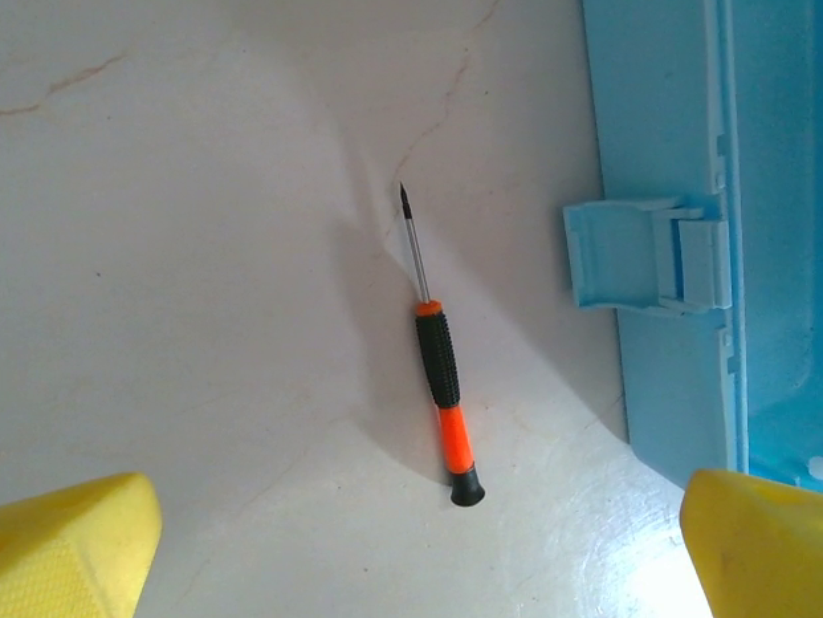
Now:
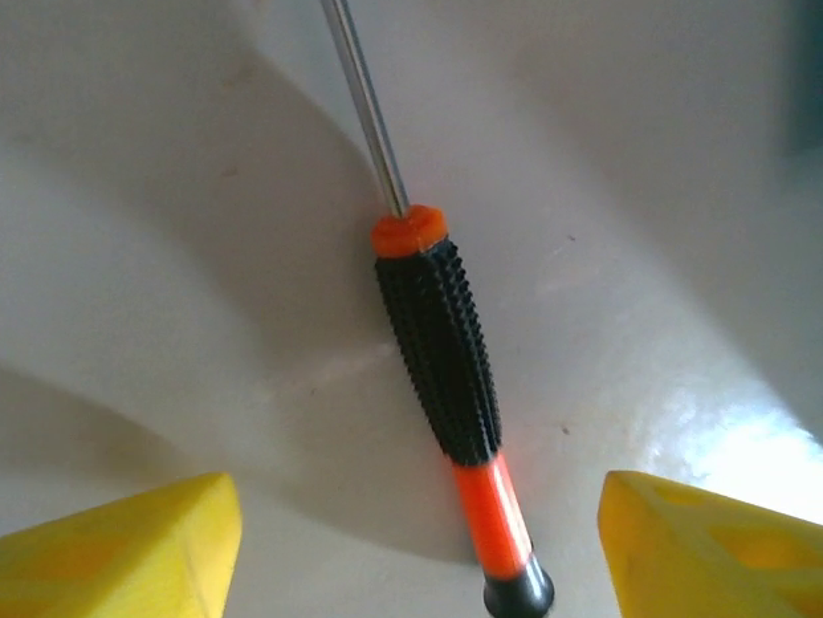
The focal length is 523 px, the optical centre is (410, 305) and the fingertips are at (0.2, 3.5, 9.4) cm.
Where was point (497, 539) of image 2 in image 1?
[457, 448]
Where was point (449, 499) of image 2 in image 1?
[435, 437]
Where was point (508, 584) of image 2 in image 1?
[462, 475]
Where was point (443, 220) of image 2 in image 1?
[441, 305]
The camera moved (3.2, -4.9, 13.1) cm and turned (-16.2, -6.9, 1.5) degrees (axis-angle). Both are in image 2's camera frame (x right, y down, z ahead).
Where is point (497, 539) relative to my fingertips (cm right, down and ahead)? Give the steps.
Same point in image 1: (457, 448)
Lens distortion: small
Without the rotation = (457, 448) rotated by (16.2, 6.9, -1.5) degrees = (521, 296)
Disparity in y = 296 − 539 = -243 px
Pixels from centre = 296 − 305 = -9 px
Depth = (focal length × move down − pixels from centre × move ahead) / disparity = (523 × (-4.9) − (-9) × 13.1) / (-243) = (-2562.7 − (-117.9)) / (-243) = -2444.8 / (-243) = 10.1 cm
Right of the camera = (x − centre x) × depth / focal length = (497 − 410) × 10.1 / 523 = 1.7 cm
Down from the camera = (y − centre y) × depth / focal length = (539 − 305) × 10.1 / 523 = 4.5 cm
Offset = (right, down, depth) − fingertips = (1.7, 4.5, 10.1) − (0.2, 3.5, 9.4) = (1.5, 1.0, 0.7) cm
Between the fingers? maybe
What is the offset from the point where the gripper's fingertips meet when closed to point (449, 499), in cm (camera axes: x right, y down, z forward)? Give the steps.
Same point in image 1: (435, 437)
Lens distortion: small
Without the rotation = (435, 437) rotated by (16.2, 6.9, -1.5) degrees = (499, 285)
Disparity in y = 285 − 499 = -214 px
Pixels from centre = 285 − 305 = -20 px
Depth = (focal length × move down − pixels from centre × move ahead) / disparity = (523 × (-4.9) − (-20) × 13.1) / (-214) = (-2562.7 − (-262)) / (-214) = -2300.7 / (-214) = 10.8 cm
Right of the camera = (x − centre x) × depth / focal length = (449 − 410) × 10.8 / 523 = 0.8 cm
Down from the camera = (y − centre y) × depth / focal length = (499 − 305) × 10.8 / 523 = 4.0 cm
Offset = (right, down, depth) − fingertips = (0.8, 4.0, 10.8) − (0.2, 3.5, 9.4) = (0.6, 0.5, 1.4) cm
Between the fingers? maybe
